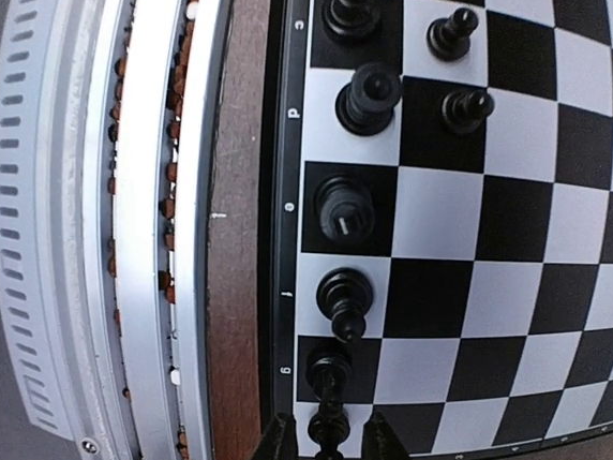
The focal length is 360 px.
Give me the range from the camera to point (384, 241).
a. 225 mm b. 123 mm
b. 123 mm
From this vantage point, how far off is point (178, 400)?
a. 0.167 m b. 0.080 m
a. 0.167 m
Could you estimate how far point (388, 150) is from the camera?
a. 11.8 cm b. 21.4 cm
a. 11.8 cm
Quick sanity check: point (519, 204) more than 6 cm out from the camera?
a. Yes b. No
a. Yes
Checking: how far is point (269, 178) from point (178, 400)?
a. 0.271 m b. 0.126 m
b. 0.126 m
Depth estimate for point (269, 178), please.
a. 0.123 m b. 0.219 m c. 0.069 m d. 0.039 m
a. 0.123 m
